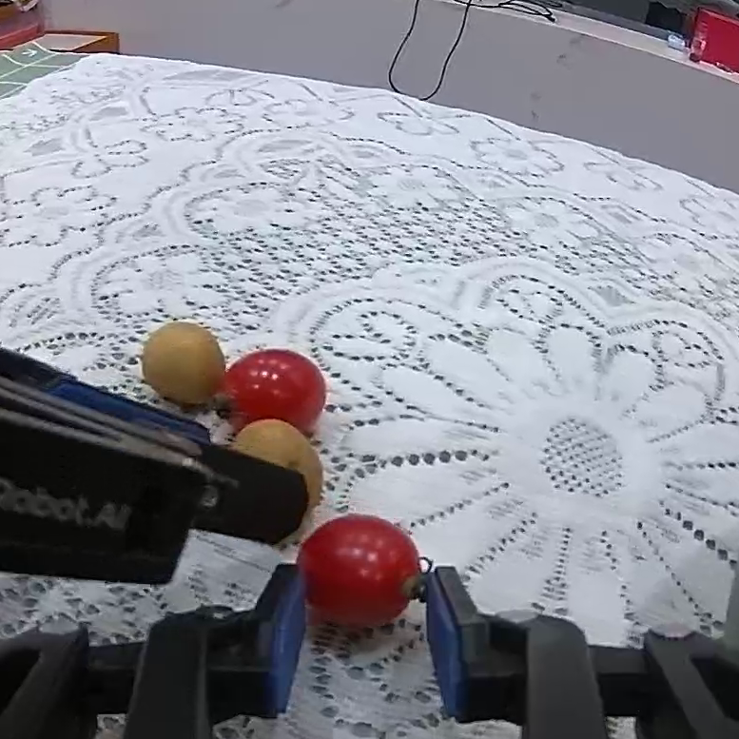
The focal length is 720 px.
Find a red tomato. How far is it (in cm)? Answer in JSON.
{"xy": [360, 569], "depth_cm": 14.0}
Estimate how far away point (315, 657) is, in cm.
16.9
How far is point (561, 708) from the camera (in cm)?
7.3
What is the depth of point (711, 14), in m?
1.345
